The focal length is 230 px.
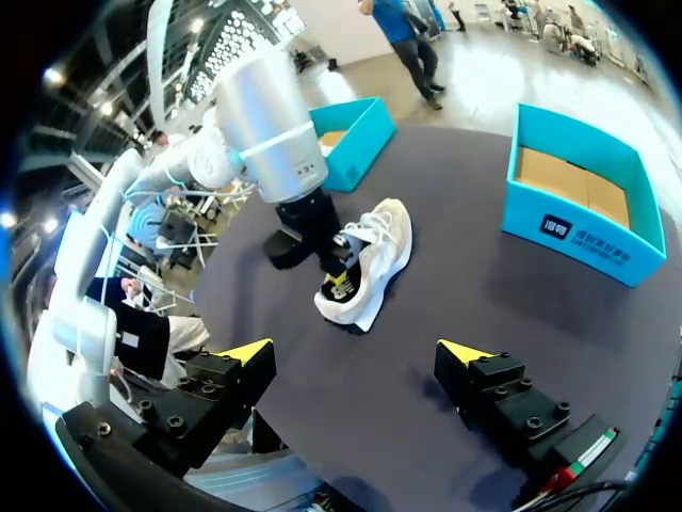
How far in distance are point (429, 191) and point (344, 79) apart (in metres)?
4.600

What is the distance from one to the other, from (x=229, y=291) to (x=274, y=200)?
59.3 cm

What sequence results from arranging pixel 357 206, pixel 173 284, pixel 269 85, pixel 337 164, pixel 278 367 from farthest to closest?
1. pixel 173 284
2. pixel 357 206
3. pixel 337 164
4. pixel 278 367
5. pixel 269 85

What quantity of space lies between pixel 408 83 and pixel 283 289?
3314 millimetres

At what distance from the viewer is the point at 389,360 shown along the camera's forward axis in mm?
384

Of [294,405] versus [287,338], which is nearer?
[294,405]

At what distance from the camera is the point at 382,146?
644 millimetres

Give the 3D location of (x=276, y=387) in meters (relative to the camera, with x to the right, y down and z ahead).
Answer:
(-0.192, 0.304, 0.458)

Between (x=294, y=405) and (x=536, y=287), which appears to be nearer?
(x=536, y=287)

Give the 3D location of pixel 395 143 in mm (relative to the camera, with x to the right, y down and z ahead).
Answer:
(126, -377, 634)

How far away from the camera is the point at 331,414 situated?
0.378 m

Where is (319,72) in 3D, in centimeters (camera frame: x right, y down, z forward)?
(-104.2, -537.3, 458.5)

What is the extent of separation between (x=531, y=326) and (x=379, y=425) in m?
0.323

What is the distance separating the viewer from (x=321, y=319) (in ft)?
1.596

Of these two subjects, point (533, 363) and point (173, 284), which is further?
point (173, 284)

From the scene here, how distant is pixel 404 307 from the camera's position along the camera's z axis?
1.362 ft

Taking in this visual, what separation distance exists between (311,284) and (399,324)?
9.50 inches

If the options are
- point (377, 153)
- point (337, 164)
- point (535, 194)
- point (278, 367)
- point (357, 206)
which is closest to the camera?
point (535, 194)

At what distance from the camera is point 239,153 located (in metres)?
0.212

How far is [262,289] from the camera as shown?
0.617 metres

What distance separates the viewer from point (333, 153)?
513 mm

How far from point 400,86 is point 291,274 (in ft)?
10.504

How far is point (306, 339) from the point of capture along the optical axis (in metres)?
0.480
